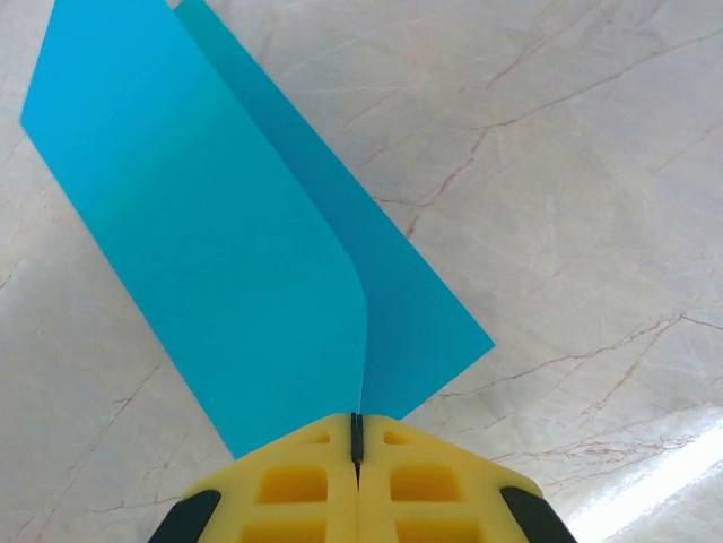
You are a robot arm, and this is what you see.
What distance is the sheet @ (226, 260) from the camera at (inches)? 6.3
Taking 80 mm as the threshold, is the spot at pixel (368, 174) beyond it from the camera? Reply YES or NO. YES
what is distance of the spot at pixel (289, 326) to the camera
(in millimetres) 153
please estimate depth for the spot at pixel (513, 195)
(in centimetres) 15.1
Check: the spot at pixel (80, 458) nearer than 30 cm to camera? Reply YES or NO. YES
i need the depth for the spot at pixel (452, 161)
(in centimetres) 15.6
